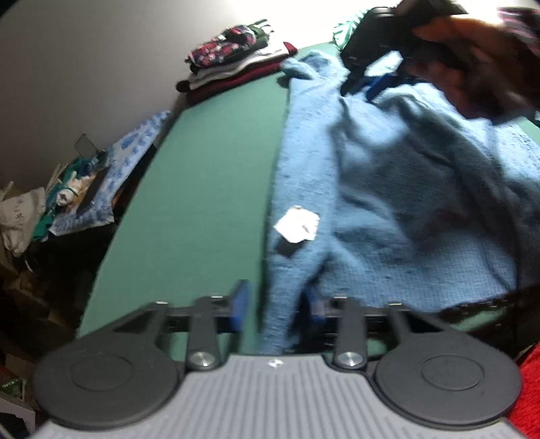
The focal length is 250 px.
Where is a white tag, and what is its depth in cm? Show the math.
Location: (297, 225)
Endpoints: (285, 212), (314, 239)
Span in pixels = sqrt((314 - 285)**2 + (239 - 212)**2) = 40 px
True span ~ 3.0 cm
Distance from the camera = focal length * true span / span in pixels = 250 * 3.0 / 40 = 18.8 cm
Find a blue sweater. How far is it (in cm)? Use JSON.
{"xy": [388, 189], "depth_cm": 20.8}
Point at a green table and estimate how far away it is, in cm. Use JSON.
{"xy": [209, 189], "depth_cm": 29.9}
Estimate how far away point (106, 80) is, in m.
0.632
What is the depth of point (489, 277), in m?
0.132
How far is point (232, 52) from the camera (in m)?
0.476
